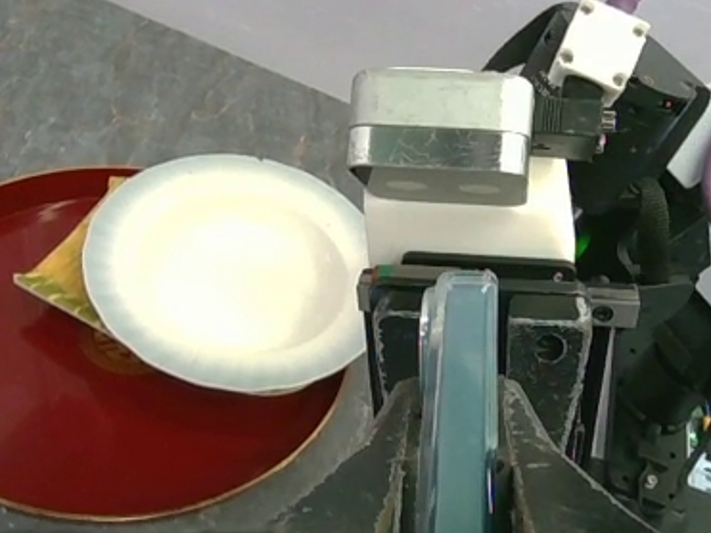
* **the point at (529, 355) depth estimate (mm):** 193
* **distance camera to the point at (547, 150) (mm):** 175
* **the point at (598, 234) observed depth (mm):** 306
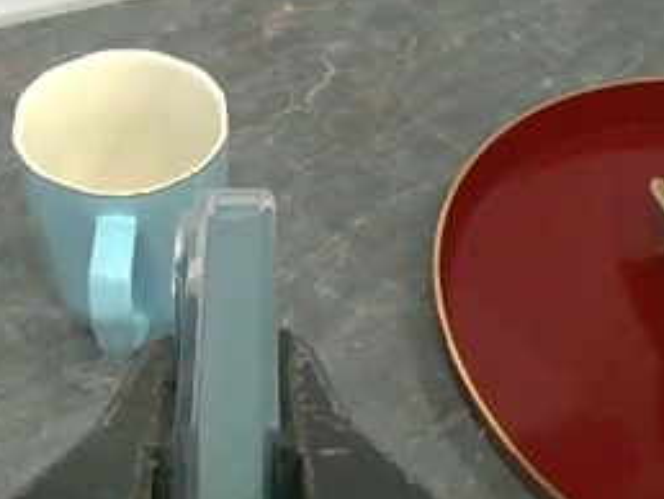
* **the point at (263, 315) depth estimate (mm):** 116
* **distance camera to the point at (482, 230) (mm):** 499
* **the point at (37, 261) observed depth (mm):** 472
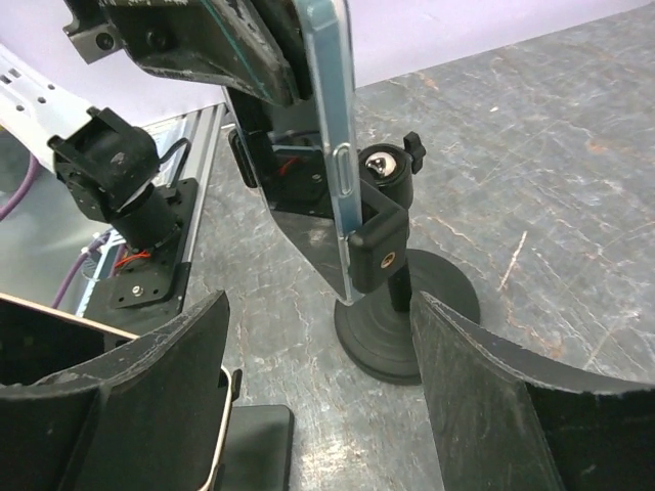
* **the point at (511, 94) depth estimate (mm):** 490
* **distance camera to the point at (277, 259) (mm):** 410
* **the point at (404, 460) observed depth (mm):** 260
